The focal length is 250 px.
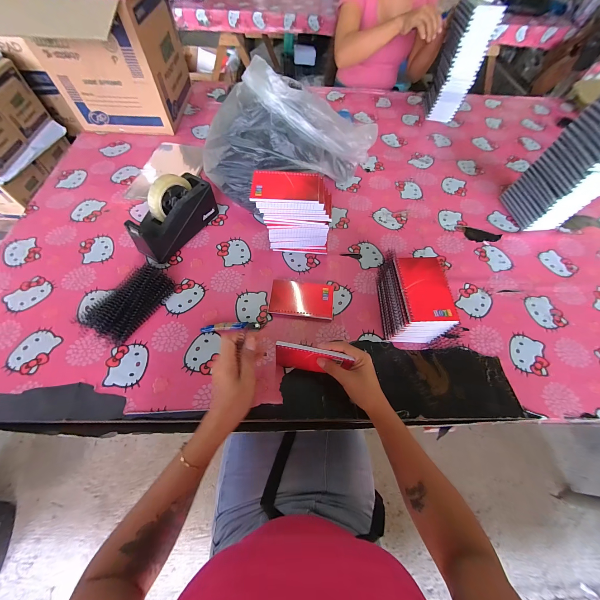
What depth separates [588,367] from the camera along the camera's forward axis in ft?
1.72

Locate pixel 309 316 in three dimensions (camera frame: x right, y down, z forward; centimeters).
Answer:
(2.0, 3.5, 53.6)

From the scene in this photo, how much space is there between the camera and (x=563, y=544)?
4.012 feet

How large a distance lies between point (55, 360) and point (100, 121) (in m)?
0.80

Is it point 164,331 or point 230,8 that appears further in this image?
point 230,8

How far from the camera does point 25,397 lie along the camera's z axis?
1.444ft

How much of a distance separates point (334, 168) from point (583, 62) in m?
2.24

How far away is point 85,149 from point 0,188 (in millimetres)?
1341

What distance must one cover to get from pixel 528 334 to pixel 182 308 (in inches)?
29.44

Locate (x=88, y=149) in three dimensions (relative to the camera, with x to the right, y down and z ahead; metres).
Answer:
(-0.666, -0.475, 0.796)

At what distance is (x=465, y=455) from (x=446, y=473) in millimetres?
128

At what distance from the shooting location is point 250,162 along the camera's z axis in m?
0.57

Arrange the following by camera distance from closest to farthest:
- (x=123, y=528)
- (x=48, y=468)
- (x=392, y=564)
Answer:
(x=392, y=564) → (x=123, y=528) → (x=48, y=468)

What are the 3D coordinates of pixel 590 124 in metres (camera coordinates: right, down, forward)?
(0.602, -0.364, 0.524)

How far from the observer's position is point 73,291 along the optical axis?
1.796ft

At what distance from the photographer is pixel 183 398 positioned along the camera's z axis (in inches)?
17.70

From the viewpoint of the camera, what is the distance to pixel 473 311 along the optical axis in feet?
1.85

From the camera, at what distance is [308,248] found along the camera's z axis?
61.9 centimetres

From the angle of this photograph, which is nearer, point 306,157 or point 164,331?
point 164,331

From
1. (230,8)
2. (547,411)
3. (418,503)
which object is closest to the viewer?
(418,503)

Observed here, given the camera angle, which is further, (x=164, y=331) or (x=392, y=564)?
(x=164, y=331)

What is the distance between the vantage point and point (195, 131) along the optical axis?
869 mm

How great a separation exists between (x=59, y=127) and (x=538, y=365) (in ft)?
9.45
